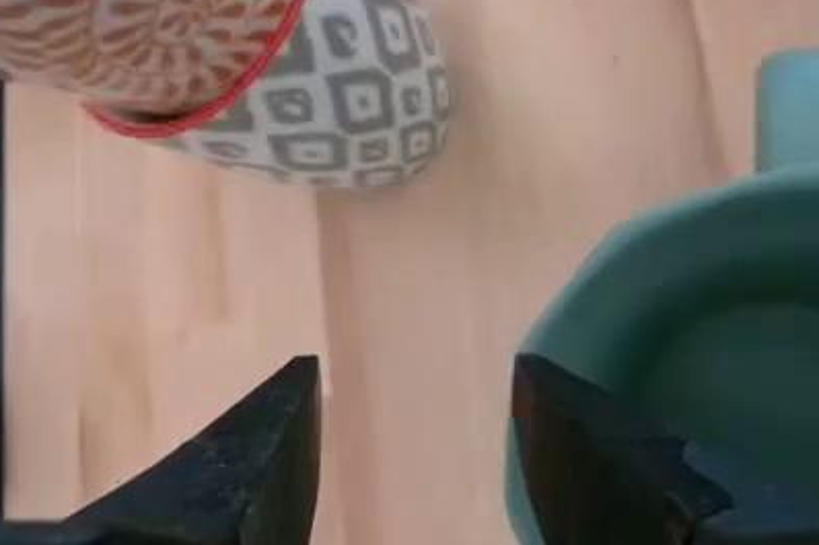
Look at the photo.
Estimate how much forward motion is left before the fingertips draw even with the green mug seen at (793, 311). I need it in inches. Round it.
2
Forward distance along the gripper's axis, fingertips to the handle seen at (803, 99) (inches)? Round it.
1
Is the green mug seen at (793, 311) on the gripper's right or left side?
right
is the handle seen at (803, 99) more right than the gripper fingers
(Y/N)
Y
